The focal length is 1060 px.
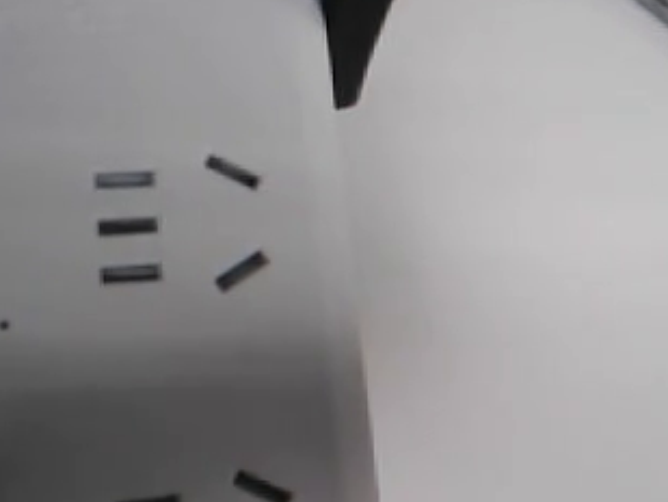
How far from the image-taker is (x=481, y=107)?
0.564 feet

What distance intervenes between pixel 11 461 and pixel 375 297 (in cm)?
6.4

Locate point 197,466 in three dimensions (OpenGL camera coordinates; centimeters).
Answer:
(-1.5, -2.4, -12.1)

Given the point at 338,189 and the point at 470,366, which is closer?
the point at 338,189

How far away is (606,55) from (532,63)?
0.044 ft

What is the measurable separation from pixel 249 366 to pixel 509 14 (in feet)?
0.273

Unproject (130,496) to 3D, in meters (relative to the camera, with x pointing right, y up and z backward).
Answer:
(-0.023, -0.027, -0.119)

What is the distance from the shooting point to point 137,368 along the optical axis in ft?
0.399

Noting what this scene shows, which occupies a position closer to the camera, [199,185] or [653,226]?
[199,185]

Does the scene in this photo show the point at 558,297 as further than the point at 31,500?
Yes

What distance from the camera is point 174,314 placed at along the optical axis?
12.4 cm

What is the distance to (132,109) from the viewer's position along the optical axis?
0.420 ft

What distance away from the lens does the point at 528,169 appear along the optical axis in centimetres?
17.2

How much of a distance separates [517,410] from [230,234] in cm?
6.1

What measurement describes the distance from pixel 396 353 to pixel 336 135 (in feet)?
0.136

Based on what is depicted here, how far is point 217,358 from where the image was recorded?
124mm

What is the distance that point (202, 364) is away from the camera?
123mm

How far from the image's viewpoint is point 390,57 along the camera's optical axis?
6.69 inches

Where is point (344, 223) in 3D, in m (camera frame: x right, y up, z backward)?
(0.001, 0.003, -0.132)

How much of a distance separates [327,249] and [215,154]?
0.70 inches

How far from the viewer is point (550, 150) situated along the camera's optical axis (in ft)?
0.569
